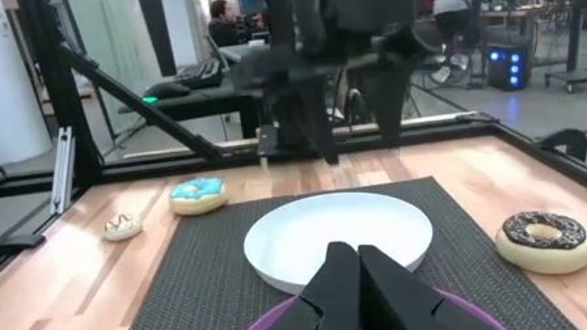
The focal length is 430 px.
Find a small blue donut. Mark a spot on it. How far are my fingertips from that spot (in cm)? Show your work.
Where the fingertips would meet: pixel (359, 260), depth ≈ 10.9 cm
Small blue donut: pixel (197, 189), depth ≈ 59.7 cm
Ahead = object depth - fingertip depth = 59.7 - 10.9 = 48.8 cm
Right of the fingertips ≈ -18.1 cm
Down from the fingertips ≈ -1.7 cm
Straight-line distance = √(ahead² + right² + down²) = √(48.8² + (-18.1)² + (-1.7)²) = 52.1 cm
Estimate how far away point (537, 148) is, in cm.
64.3
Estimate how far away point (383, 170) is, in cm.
66.5
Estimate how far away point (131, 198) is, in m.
0.664
